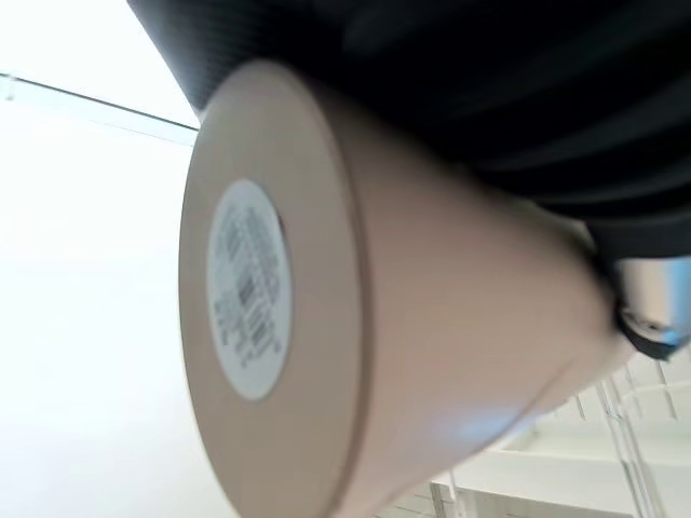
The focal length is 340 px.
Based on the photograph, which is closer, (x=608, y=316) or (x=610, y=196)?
(x=610, y=196)

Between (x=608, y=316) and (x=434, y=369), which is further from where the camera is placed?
(x=608, y=316)

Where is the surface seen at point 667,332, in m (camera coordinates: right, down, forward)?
(0.088, 0.015, 0.095)

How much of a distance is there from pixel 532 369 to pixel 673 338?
0.187 ft

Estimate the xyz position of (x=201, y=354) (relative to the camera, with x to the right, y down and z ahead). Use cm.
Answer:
(-3.7, 1.9, 8.4)

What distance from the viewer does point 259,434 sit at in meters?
0.064

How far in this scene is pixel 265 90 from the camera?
64 millimetres

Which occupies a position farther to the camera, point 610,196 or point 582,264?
point 582,264

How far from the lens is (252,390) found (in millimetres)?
67

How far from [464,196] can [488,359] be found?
0.032 metres

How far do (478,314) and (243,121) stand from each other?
0.061 meters

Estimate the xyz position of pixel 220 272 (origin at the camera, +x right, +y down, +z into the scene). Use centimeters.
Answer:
(-3.0, -0.1, 7.6)

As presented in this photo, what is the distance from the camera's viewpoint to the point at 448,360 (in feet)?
0.198

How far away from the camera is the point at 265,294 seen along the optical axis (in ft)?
0.215

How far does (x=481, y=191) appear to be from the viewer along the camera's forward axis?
2.80 inches

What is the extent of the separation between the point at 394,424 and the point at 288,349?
0.022m

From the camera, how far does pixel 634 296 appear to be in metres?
0.090

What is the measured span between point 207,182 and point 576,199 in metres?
0.079

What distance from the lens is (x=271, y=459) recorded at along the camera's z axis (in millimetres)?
61

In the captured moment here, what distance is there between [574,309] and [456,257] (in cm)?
4.3

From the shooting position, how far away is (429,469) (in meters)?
0.068
